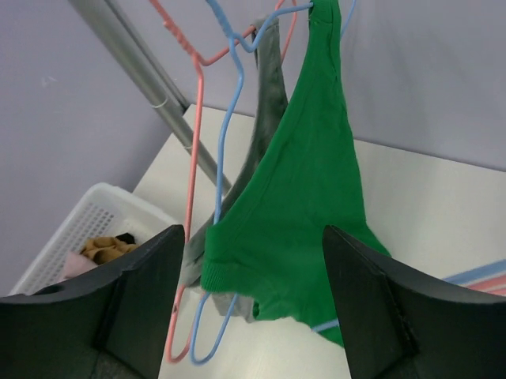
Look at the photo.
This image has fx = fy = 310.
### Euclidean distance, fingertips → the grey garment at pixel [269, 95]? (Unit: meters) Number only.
0.203

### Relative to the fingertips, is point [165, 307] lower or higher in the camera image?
lower

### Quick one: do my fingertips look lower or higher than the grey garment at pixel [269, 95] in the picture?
lower

